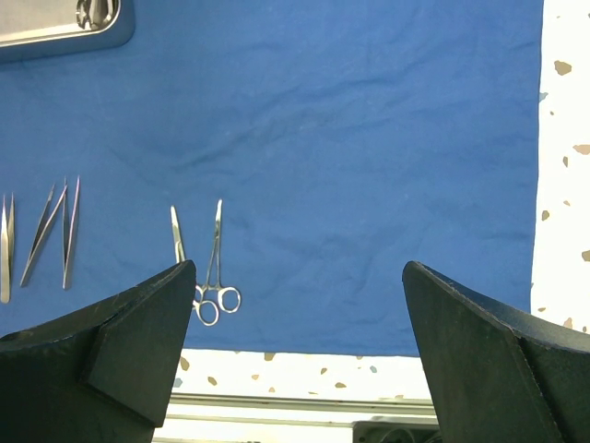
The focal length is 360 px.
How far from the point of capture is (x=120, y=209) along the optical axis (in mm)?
416

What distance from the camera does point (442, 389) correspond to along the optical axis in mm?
109

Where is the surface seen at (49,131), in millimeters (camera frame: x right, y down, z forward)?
(-297, -112, 420)

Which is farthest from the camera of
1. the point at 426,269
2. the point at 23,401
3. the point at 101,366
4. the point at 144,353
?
the point at 426,269

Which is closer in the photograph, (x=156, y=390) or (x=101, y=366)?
(x=101, y=366)

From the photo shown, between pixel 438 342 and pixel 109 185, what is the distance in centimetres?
41.3

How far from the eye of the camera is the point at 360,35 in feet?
1.278

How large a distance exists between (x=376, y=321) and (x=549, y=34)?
14.04 inches

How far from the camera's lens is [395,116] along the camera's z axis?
1.276ft

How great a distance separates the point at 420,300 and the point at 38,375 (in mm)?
111

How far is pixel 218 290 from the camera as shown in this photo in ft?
1.349

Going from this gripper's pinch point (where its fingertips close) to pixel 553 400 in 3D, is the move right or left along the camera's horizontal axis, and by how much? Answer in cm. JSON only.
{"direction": "right", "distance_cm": 4.5}

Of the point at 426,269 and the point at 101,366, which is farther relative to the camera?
the point at 426,269

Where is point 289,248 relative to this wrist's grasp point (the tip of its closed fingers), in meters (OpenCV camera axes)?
(-0.013, 0.006, 0.253)

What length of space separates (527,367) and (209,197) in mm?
375

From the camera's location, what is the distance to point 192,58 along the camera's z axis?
1.328ft

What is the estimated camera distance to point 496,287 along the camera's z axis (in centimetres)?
38.7

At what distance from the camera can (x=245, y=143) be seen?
0.402 metres

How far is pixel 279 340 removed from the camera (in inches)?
16.08

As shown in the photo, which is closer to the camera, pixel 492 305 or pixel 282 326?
pixel 492 305

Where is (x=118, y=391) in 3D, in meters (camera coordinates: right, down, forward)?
(-0.045, 0.040, 0.087)

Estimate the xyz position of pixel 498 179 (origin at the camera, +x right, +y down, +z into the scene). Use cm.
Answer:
(20.8, -5.1, 38.3)

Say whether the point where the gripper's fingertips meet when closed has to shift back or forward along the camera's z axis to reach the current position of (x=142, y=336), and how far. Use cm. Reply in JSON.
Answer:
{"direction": "back", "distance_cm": 4.9}

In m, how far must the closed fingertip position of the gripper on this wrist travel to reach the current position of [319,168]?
0.262

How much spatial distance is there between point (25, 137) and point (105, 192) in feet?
0.389

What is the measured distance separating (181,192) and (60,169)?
0.490 ft

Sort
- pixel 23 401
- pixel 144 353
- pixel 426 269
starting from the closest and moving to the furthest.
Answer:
1. pixel 23 401
2. pixel 144 353
3. pixel 426 269
